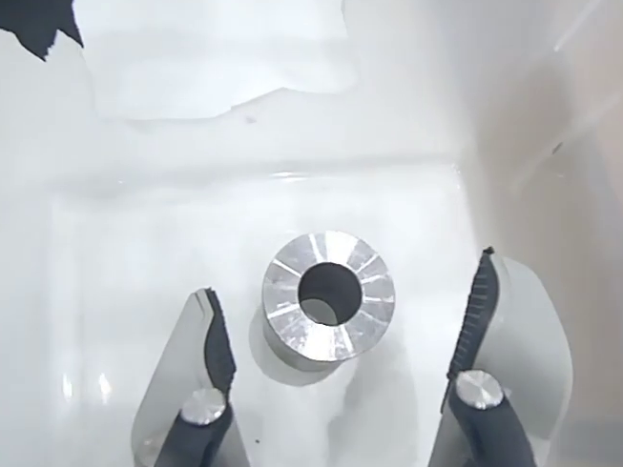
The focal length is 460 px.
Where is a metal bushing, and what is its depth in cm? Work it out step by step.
Pixel: (326, 288)
Endpoints: (263, 308), (394, 290)
Size in the image = √((394 - 263)² + (308 - 290)²) = 132 px
Actual size ≈ 3.7 cm
Distance from the camera = focal length · actual size / size in the image = 460 · 3.7 / 132 = 12.9 cm
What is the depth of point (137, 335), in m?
0.165
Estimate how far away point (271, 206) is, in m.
0.184
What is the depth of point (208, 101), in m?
0.143
